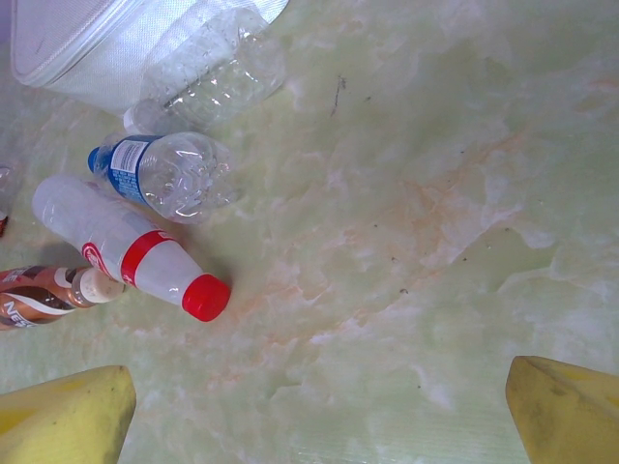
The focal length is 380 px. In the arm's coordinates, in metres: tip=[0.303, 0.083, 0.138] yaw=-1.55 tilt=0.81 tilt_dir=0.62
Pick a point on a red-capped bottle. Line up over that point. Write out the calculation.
Red-capped bottle: pixel (135, 255)
Spot straight below the gripper: (442, 339)
Error right in the picture ≈ -0.198 m
Error up in the picture ≈ 0.059 m
Picture right, in the arm's axes = (cos(yaw), sin(yaw)) = (cos(-1.55), sin(-1.55)) = (0.021, -1.000)
Picture up, in the arm's axes = (-sin(yaw), cos(yaw)) = (1.000, 0.021)
Move = error right × picture right + error up × picture up = -0.198 × (0.021, -1.000) + 0.059 × (1.000, 0.021) = (0.055, 0.199) m
Target = tip + move = (0.303, 0.083) + (0.055, 0.199) = (0.358, 0.282) m
Distance to move = √(0.055² + 0.199²) = 0.206 m
Lined up before the move (within 0.02 m)? 0.206 ≥ 0.02, so no
